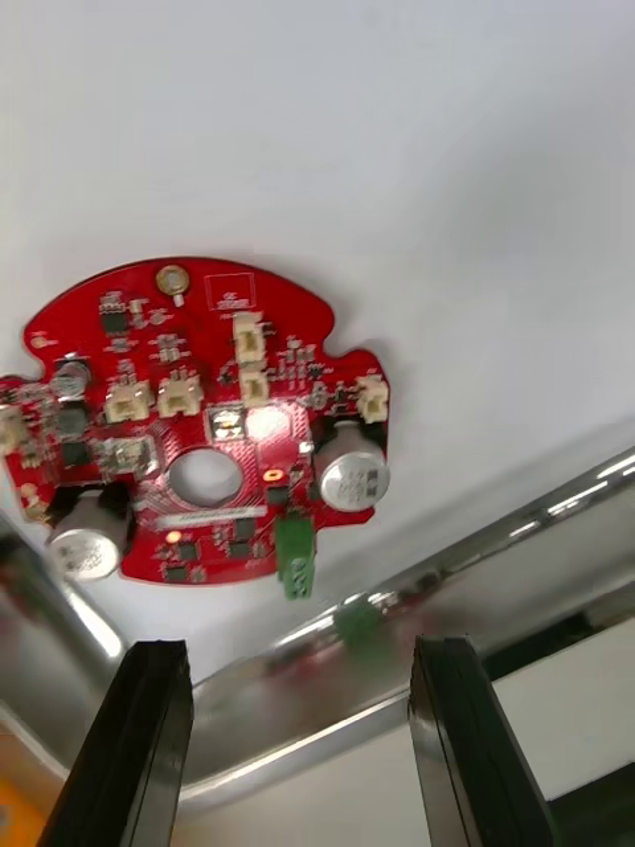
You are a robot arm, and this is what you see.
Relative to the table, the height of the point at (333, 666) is 1.7 centimeters.
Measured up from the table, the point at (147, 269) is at 1.5 centimeters.
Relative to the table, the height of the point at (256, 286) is 1.5 centimeters.
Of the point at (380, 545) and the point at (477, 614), the point at (380, 545) is lower.
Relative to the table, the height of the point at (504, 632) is 2.7 centimeters.
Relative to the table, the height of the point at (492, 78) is 0.0 centimeters.
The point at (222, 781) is 3.0 centimeters above the table.
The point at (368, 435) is 1.7 centimeters above the table.
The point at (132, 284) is 1.5 centimeters above the table.
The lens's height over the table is 12.5 centimeters.
